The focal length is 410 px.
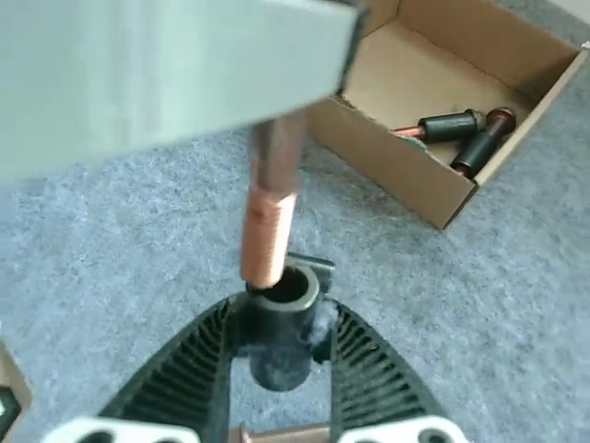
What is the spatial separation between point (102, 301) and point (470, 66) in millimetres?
307

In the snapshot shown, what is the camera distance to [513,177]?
27.8 cm

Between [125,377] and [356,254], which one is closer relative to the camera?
[125,377]

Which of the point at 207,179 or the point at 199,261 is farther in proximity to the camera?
the point at 207,179

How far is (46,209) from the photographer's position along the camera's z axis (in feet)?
0.773

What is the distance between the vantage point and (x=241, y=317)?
0.112 meters

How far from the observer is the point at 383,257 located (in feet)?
0.783

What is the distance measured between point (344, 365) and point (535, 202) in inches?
8.94

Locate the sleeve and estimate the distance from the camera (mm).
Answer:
(279, 344), 108 mm

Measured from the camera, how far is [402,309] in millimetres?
224

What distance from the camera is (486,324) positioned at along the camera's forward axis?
0.732 ft

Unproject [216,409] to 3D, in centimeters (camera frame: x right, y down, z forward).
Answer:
(-1.8, 3.7, 8.3)

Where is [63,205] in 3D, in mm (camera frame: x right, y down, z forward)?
(-138, -9, 238)

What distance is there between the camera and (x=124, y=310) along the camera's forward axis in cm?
21.1

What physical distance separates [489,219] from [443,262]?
4.6cm

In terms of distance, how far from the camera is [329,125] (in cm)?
25.8

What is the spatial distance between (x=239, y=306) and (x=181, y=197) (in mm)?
150

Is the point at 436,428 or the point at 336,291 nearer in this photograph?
the point at 436,428
